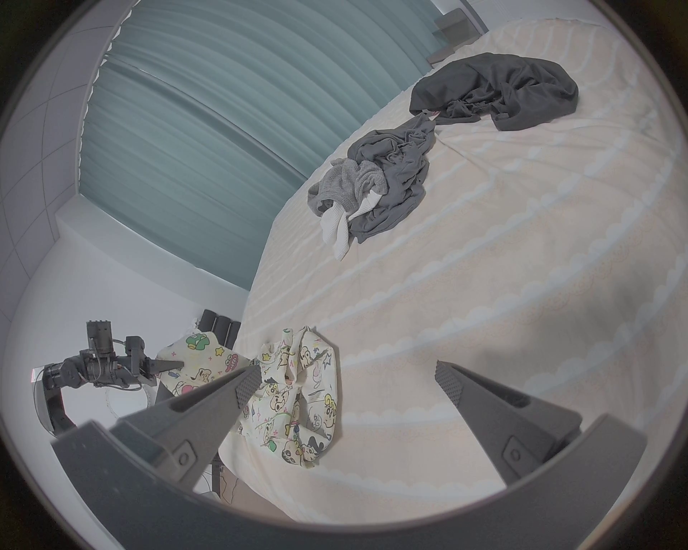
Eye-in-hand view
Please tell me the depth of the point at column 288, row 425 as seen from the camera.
Approximately 223 mm.
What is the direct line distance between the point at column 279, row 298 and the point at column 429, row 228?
Approximately 454 mm.
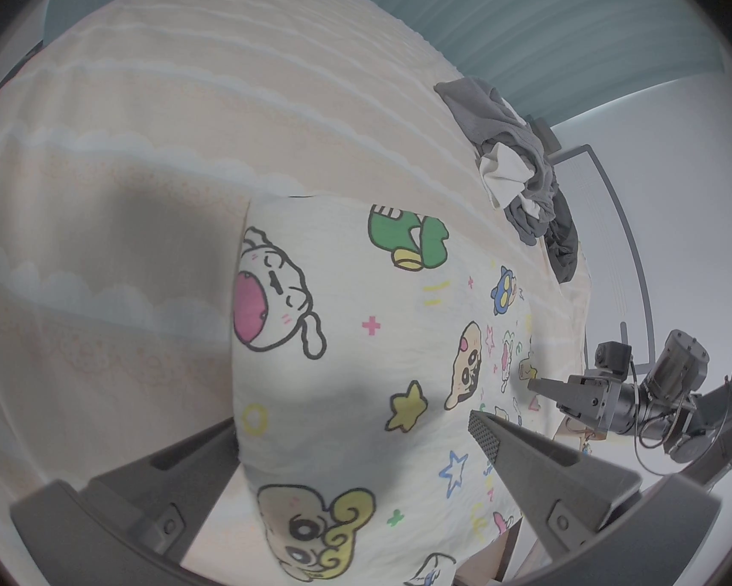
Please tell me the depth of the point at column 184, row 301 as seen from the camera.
Approximately 73 mm.
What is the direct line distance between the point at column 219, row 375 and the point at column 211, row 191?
Approximately 84 mm.
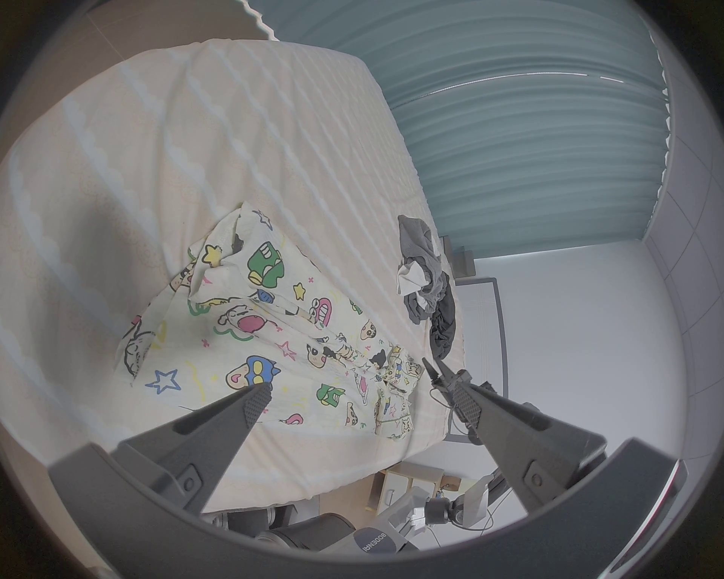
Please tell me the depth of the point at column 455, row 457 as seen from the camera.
Approximately 1134 mm.
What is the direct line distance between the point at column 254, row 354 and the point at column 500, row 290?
Approximately 2081 mm.
